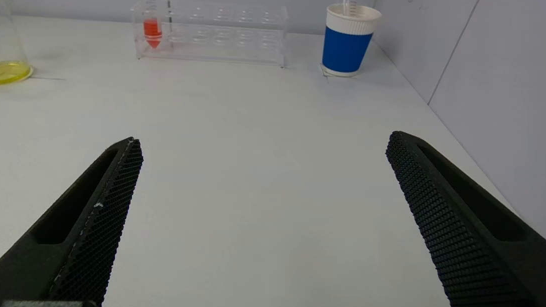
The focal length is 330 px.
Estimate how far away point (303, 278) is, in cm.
23.6
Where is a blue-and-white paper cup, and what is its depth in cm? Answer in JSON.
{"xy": [349, 29], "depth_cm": 45.2}
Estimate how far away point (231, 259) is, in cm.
24.5
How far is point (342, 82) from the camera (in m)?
0.491
